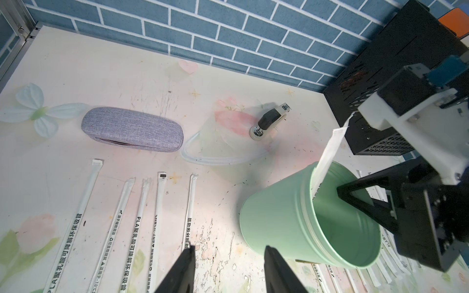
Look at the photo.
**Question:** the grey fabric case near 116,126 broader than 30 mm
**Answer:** Yes.

